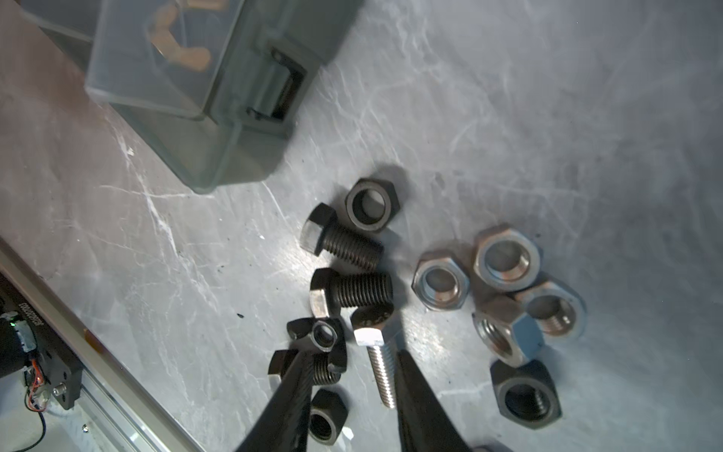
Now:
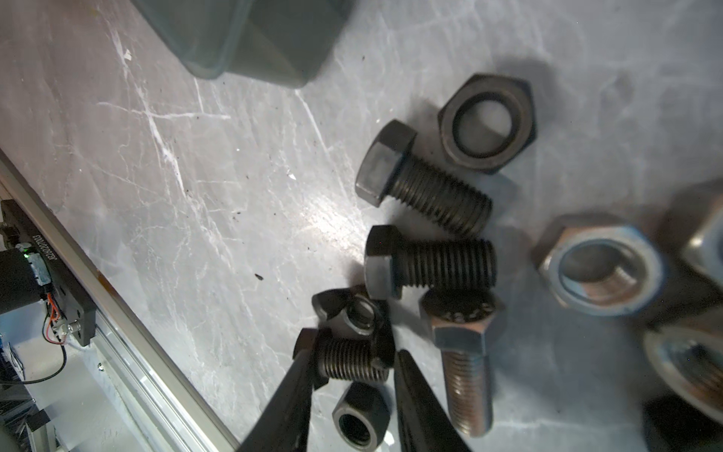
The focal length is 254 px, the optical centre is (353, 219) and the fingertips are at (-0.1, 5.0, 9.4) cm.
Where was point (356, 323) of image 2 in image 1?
[320, 344]
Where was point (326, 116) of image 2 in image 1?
[282, 196]
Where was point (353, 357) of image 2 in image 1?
[314, 366]
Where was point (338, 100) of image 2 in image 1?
[289, 186]
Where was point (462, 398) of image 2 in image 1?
[380, 380]
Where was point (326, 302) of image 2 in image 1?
[298, 327]
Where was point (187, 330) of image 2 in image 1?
[177, 373]
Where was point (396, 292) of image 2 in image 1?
[333, 312]
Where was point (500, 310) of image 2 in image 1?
[394, 315]
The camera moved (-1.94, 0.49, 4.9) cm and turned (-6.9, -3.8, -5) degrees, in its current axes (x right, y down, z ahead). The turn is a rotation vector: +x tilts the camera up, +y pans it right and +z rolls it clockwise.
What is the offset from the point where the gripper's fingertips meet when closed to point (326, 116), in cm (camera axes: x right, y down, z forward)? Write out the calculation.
Same point in image 1: (282, 196)
Lens distortion: small, but non-square pixels can throw off triangulation
Estimated depth: about 10.4 cm
Right of the camera: about -1.1 cm
Down from the camera: about -3.9 cm
Offset = (right, down, depth) - fingertips = (-1.1, -3.9, 10.4) - (-0.1, 5.0, 9.4) = (-1.0, -8.9, 1.0) cm
Between the fingers? no
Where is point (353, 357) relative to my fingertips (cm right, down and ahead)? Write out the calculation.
Same point in image 1: (314, 366)
Lens distortion: small, but non-square pixels can throw off triangulation
Estimated depth: about 10.7 cm
Right of the camera: about 0.0 cm
Down from the camera: about 5.5 cm
Offset = (right, down, depth) - fingertips = (0.0, 5.5, 10.7) - (-0.1, 5.0, 9.4) = (0.1, 0.5, 1.3) cm
Between the fingers? maybe
